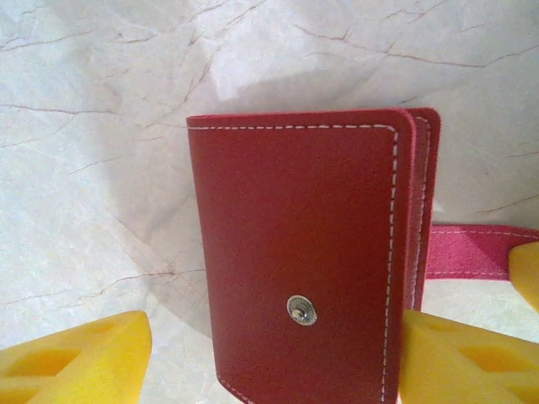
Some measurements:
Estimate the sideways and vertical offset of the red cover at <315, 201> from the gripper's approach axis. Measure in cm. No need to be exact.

1 to the right, then 4 up

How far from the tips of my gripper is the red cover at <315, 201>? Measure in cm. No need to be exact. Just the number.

4

